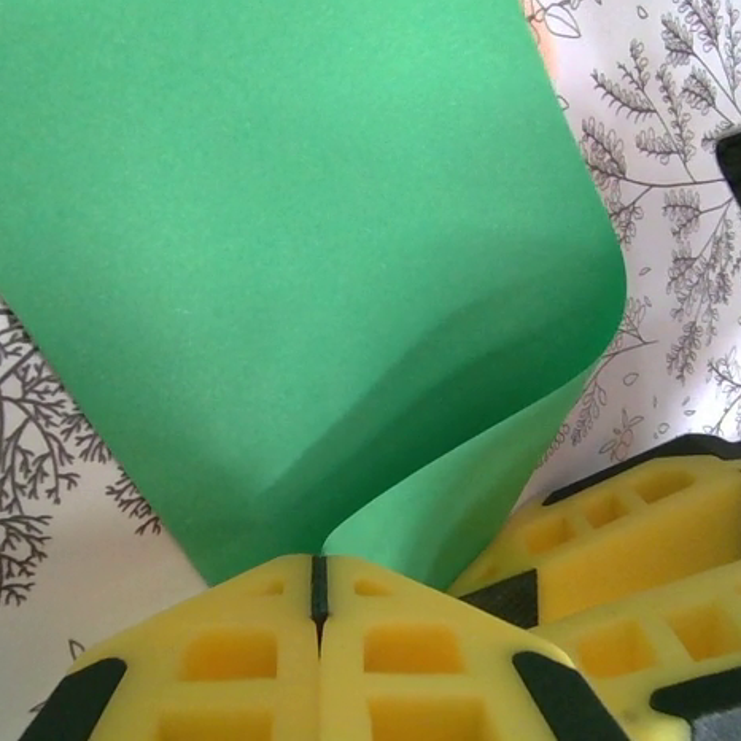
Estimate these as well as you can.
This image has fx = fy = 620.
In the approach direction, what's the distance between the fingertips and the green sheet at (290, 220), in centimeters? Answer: 2.8 centimeters
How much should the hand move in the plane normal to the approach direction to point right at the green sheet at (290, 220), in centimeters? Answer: left 0.5 centimeters / up 4.9 centimeters
